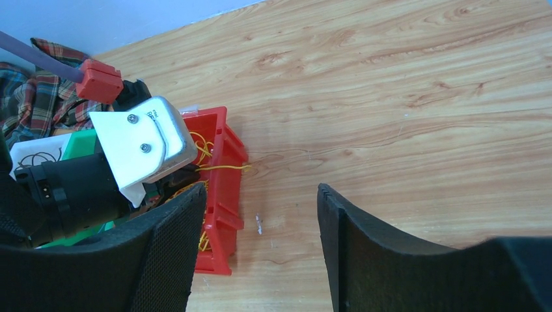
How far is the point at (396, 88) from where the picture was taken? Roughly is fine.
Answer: About 0.35 meters from the camera.
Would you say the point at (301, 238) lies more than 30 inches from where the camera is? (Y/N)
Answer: N
